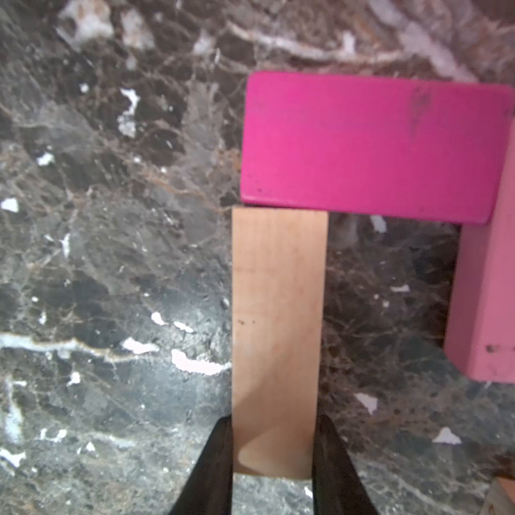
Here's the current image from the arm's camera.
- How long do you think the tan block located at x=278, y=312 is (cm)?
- around 7.3 cm
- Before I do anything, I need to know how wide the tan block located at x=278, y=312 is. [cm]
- around 2.4 cm
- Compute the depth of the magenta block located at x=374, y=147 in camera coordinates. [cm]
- around 6.8 cm
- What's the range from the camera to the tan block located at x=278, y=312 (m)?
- around 0.077 m
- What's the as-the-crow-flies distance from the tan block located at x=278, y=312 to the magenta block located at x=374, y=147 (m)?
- around 0.045 m
